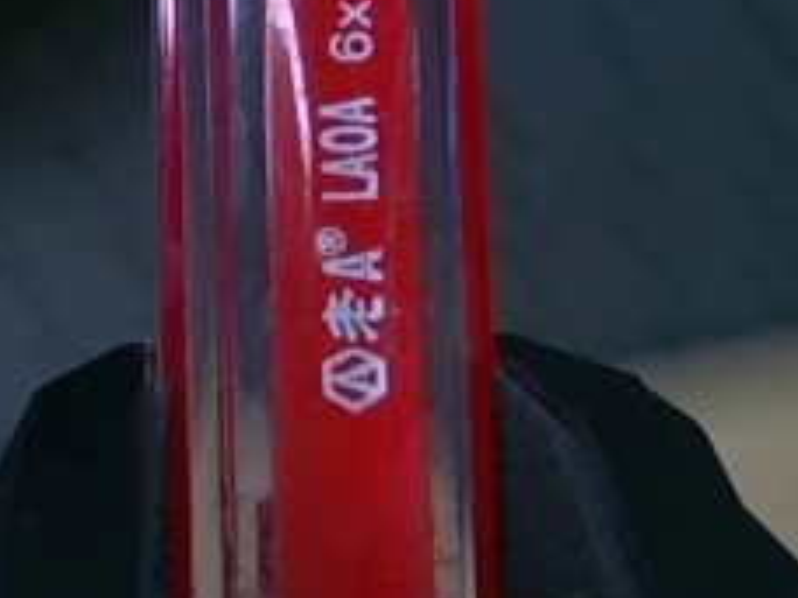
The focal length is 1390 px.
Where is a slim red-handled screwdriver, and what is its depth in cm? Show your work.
Location: (323, 361)
Opposite edges: (167, 418), (492, 411)
Size in the image = √((492 − 167)² + (418 − 411)²) = 325 px
Actual size ≈ 2.1 cm
Depth = focal length × actual size ÷ size in the image = 1390 × 2.1 ÷ 325 = 9.0 cm
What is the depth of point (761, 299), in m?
0.269
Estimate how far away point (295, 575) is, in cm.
8.4
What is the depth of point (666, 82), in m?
0.237
